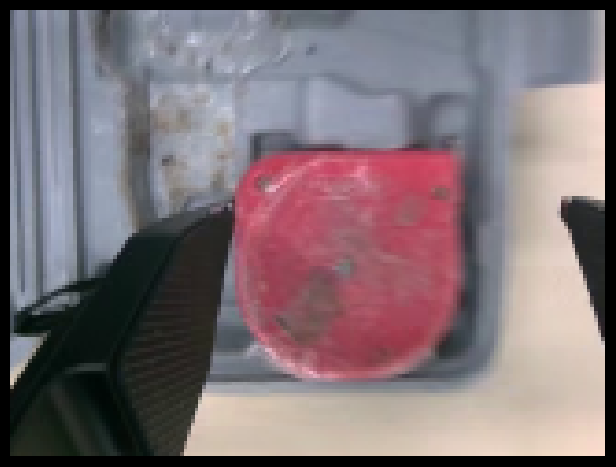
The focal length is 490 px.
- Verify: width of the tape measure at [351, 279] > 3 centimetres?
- yes
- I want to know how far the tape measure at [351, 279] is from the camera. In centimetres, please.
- roughly 13.0 centimetres
